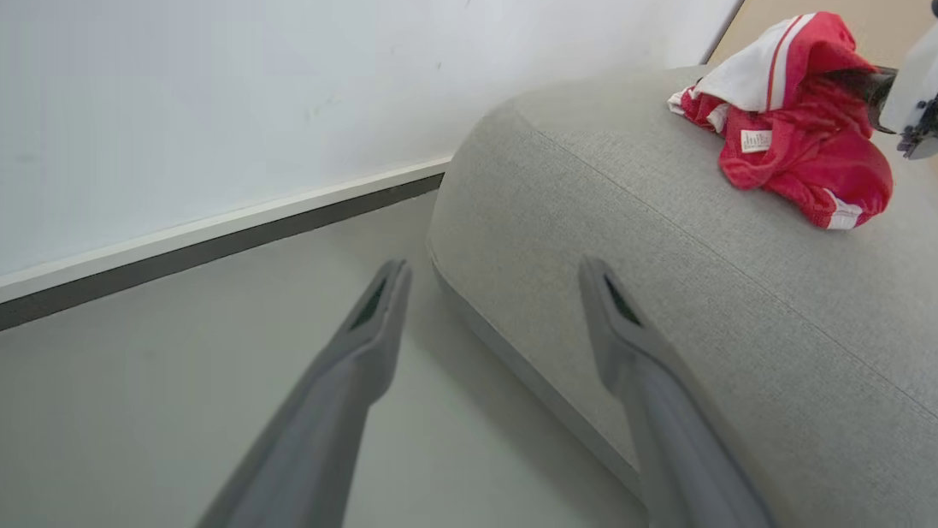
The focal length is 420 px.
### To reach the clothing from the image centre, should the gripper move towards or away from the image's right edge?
towards

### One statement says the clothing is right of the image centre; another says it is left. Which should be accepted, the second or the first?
the first

